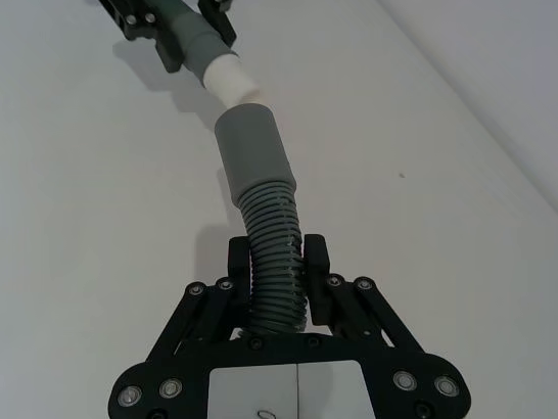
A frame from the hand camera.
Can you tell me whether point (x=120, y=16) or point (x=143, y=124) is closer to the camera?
point (x=120, y=16)
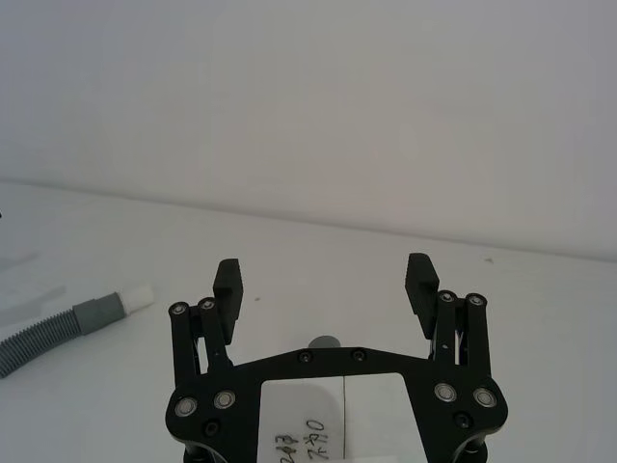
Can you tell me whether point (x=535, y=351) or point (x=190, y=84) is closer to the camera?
point (x=535, y=351)
